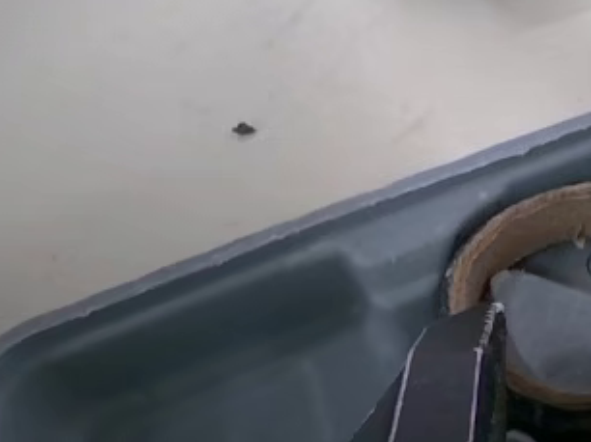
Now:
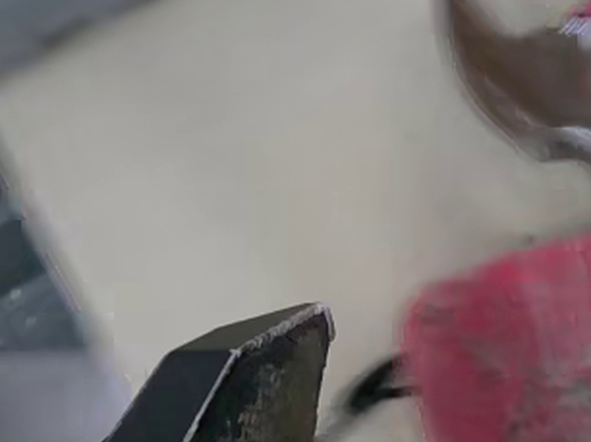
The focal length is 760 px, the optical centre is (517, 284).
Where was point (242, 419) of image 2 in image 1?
on the gripper
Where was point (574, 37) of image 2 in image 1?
out of view
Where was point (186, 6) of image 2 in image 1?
out of view
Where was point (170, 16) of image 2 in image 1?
out of view
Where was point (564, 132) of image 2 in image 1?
out of view
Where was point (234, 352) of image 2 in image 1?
on the gripper
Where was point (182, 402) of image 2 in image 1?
on the gripper
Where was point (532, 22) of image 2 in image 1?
out of view
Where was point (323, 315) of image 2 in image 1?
on the gripper
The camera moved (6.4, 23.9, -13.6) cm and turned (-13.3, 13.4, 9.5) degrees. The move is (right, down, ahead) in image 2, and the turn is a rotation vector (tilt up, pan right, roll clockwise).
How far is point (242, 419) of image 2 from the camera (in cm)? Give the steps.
Match in image 1: it moves with the camera, so can't triangulate
Depth ~ 7.0 cm
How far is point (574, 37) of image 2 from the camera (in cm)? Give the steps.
Match in image 1: out of view, so can't triangulate
Depth ~ 17.2 cm
